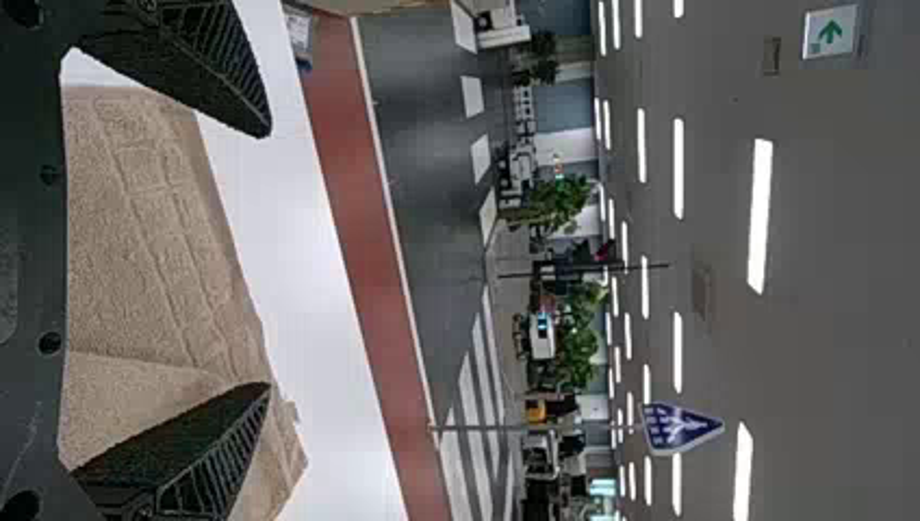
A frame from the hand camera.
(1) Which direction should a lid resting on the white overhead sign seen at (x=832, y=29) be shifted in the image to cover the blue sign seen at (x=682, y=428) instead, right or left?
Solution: left
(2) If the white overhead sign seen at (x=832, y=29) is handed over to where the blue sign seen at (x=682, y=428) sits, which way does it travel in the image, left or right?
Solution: left
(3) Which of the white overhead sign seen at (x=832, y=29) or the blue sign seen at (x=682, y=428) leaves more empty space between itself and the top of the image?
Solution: the blue sign
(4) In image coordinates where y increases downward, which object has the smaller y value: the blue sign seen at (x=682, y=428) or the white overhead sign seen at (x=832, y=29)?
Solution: the white overhead sign
